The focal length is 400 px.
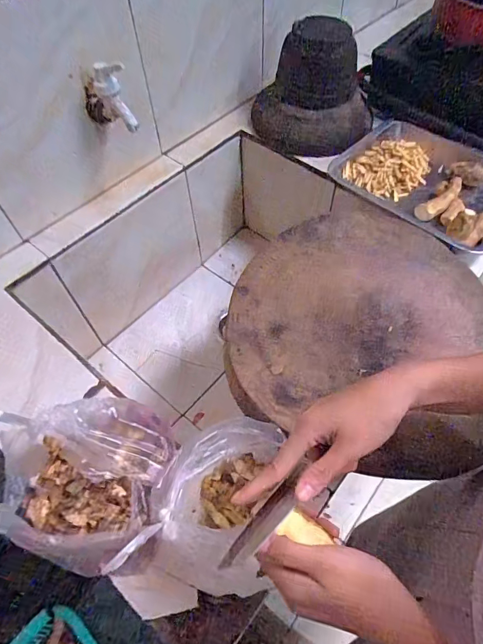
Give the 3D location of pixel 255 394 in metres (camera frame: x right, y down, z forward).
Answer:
(0.017, 0.083, 0.466)

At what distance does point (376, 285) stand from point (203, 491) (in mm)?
339

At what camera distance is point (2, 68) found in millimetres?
515

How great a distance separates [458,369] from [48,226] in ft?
2.119

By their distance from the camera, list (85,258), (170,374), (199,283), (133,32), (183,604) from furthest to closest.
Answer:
(199,283) > (170,374) > (85,258) > (133,32) > (183,604)

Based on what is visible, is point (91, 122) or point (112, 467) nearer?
point (112, 467)

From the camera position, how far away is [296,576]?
275 mm

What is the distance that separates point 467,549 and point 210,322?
64.0cm

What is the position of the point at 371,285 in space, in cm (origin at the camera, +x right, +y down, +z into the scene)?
(17.9, -5.0, 54.5)

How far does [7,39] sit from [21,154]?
0.491 ft

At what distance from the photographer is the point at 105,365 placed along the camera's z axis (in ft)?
2.838

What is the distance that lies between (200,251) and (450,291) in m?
0.609

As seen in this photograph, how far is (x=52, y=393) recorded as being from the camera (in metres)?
0.541

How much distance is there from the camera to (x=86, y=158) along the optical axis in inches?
26.67

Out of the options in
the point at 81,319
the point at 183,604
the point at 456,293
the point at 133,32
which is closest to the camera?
the point at 183,604

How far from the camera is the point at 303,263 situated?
22.15 inches

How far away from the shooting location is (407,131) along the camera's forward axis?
2.544 feet

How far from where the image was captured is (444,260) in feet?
1.894

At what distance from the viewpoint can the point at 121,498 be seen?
0.410 meters

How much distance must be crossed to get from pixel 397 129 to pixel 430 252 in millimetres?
343

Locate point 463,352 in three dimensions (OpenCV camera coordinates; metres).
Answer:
(0.269, 0.037, 0.479)

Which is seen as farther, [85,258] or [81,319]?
[81,319]

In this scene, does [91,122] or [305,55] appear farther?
[305,55]
